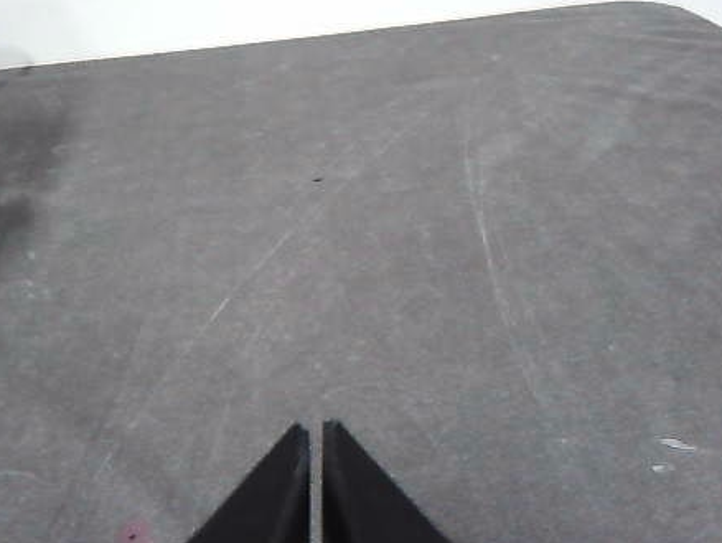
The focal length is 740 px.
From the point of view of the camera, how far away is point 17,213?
1.418ft

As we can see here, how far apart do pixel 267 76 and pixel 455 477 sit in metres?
0.434

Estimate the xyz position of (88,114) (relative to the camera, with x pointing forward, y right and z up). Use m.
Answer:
(0.558, -0.209, 0.120)

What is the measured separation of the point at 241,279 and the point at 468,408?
137 millimetres

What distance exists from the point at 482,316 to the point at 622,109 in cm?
26.0

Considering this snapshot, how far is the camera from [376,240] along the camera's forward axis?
396mm

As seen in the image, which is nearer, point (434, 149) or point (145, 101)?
point (434, 149)

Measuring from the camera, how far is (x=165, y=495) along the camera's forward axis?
25.9 cm

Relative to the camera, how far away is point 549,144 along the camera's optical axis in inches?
19.12

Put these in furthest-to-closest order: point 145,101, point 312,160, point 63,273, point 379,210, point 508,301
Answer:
point 145,101, point 312,160, point 379,210, point 63,273, point 508,301

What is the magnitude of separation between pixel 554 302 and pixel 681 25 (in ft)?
1.455

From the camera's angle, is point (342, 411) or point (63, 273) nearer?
point (342, 411)

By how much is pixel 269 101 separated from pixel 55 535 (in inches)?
15.34

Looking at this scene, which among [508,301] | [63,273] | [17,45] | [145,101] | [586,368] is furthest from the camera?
[17,45]

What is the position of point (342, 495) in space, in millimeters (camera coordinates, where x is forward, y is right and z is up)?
(95, -2, -29)

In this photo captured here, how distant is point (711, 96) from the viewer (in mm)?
538

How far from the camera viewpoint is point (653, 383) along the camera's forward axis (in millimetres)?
303

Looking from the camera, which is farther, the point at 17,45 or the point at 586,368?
the point at 17,45

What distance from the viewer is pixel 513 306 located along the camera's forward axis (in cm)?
34.6

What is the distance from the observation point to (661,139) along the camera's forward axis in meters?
0.485

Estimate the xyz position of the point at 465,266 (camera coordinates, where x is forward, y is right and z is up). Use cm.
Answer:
(37.3, 5.2, 0.2)

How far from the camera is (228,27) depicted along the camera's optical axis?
672mm

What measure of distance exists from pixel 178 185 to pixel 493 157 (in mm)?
198
